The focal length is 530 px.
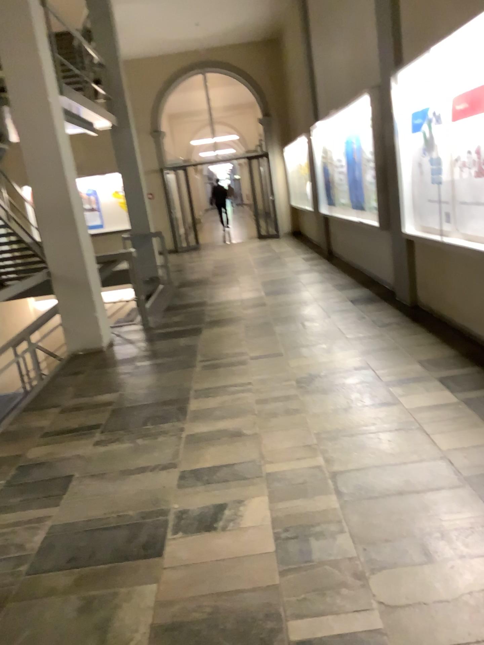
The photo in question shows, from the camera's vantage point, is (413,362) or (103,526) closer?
(103,526)

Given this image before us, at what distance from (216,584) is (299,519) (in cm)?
47

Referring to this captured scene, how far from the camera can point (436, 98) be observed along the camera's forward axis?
13.3 feet

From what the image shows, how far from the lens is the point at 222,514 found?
2395 millimetres

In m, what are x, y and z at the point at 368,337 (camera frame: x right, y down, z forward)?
(1.08, 0.15, 4.61)

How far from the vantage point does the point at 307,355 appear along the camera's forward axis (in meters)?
4.37

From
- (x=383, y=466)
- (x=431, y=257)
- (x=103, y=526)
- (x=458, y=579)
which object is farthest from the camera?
(x=431, y=257)

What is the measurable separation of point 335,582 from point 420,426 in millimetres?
1265

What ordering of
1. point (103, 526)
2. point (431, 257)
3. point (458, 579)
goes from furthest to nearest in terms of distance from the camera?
point (431, 257) → point (103, 526) → point (458, 579)

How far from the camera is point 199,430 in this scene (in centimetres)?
329

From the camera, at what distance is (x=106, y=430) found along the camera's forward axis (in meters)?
3.47

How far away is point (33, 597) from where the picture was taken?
2041mm

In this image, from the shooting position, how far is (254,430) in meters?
3.18

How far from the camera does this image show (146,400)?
3898 millimetres

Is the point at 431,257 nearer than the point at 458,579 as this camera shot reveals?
No

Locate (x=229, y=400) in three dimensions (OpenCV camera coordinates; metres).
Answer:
(-0.09, 0.55, 3.69)

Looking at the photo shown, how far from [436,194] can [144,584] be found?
359 cm

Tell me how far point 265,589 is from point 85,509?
3.57 feet

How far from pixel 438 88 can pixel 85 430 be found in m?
3.53

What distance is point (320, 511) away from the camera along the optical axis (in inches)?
90.9

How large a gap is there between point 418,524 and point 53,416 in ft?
8.82

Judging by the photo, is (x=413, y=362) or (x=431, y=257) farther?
(x=431, y=257)

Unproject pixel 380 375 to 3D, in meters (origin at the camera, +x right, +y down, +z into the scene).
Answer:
(0.96, 0.38, 3.73)
